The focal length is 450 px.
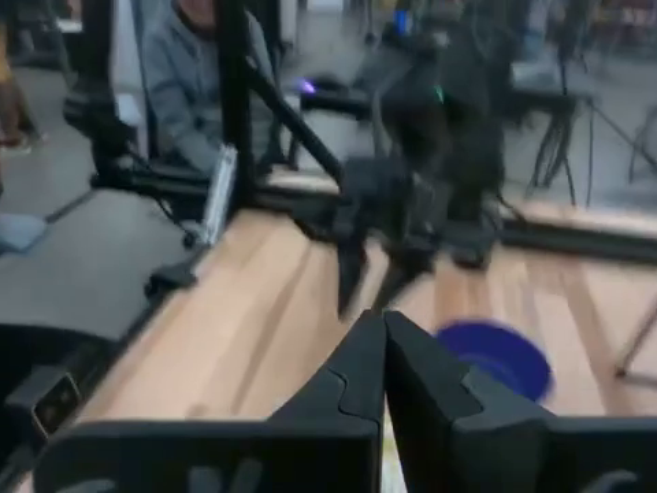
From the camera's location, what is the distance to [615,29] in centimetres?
375.0

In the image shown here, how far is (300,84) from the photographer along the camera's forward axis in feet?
3.76

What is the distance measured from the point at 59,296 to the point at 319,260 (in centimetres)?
147.1

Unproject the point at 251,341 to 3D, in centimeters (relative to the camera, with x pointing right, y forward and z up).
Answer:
(-8.2, 47.9, -10.2)

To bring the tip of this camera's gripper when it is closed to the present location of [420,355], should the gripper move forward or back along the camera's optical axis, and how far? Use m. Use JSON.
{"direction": "back", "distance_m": 0.029}

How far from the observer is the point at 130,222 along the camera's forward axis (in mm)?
2131

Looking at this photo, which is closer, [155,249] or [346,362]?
[346,362]

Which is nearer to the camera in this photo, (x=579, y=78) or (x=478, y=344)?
(x=478, y=344)

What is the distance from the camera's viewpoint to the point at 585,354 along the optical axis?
485 mm

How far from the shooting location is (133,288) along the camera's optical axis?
173.1 centimetres

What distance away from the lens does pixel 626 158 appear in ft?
10.68

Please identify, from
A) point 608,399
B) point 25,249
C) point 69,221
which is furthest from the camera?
point 69,221

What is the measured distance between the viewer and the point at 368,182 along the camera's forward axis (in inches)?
15.02

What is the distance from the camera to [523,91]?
3.161 feet

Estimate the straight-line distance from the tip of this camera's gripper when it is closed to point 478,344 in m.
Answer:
0.39

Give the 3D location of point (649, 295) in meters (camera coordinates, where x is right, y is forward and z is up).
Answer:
(0.428, 0.577, -0.065)

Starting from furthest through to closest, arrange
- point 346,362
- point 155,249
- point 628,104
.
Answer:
point 628,104 → point 155,249 → point 346,362

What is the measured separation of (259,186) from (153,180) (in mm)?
178

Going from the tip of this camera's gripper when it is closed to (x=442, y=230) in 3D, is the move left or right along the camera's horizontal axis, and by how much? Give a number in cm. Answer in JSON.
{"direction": "right", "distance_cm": 8.2}

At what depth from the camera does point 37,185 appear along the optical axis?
240.3 cm

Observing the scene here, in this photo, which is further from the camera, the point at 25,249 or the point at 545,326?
the point at 25,249

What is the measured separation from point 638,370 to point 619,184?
9.670 ft

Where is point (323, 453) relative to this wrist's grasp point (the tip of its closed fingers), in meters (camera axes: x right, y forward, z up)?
(-0.014, -0.073, 0.002)

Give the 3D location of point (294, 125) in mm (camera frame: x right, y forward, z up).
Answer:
(-48, 641, 174)

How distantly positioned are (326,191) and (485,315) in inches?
13.33

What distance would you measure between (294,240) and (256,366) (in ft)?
0.78

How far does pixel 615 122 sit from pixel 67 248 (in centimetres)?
381.8
